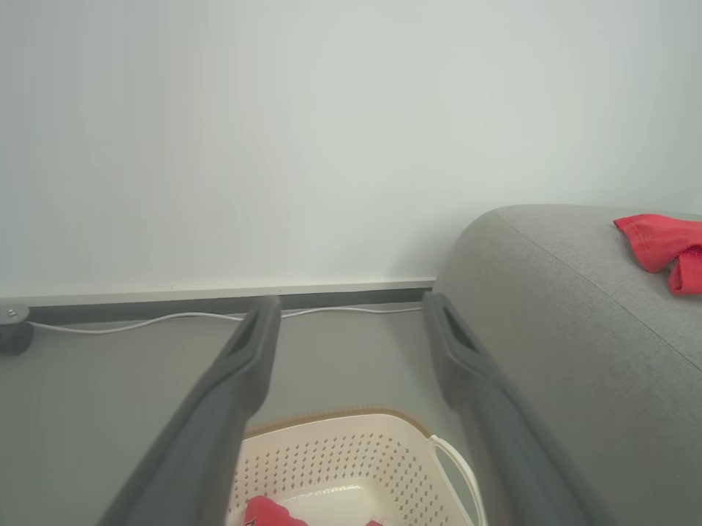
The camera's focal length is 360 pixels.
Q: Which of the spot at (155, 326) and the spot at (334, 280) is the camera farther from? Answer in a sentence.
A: Comparing the spot at (155, 326) with the spot at (334, 280), the object at greater depth is the spot at (334, 280).
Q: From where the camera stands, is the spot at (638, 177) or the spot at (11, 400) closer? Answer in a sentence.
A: Of the two, the spot at (638, 177) and the spot at (11, 400), the one nearest the camera is the spot at (11, 400).
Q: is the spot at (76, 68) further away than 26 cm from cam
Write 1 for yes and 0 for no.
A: 1
